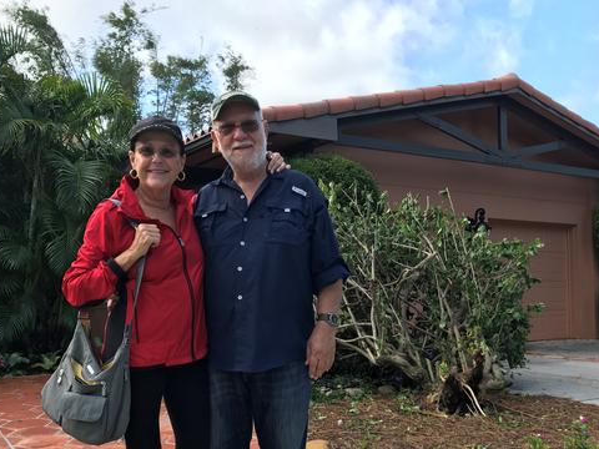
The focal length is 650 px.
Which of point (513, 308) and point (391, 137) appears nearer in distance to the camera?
point (513, 308)

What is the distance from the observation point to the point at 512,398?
537cm

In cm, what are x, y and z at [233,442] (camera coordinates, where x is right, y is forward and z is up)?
(-24, 236, -79)

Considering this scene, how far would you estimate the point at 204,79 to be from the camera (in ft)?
82.4

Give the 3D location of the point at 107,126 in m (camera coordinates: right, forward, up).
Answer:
(-2.29, 7.77, 1.17)

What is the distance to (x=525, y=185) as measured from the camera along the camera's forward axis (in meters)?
10.8

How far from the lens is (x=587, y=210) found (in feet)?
38.0

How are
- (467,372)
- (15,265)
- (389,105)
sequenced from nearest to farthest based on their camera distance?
(467,372), (15,265), (389,105)

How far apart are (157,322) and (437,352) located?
3497 mm

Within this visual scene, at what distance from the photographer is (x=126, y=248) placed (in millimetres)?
2348

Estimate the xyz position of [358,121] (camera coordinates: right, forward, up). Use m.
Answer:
(0.77, 8.43, 1.34)

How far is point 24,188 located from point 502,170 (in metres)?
7.15

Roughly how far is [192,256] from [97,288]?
0.36m

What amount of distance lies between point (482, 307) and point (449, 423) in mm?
1004

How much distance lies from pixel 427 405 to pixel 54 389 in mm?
3237

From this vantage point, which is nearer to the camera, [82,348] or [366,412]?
[82,348]

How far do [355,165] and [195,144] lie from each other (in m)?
1.89

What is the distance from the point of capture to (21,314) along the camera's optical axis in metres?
6.94

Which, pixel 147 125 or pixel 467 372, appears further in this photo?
pixel 467 372

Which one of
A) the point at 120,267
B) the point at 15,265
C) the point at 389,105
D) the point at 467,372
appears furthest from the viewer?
the point at 389,105

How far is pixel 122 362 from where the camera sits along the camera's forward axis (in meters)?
2.23

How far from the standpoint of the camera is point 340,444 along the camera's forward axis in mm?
3954

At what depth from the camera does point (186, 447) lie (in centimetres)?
243
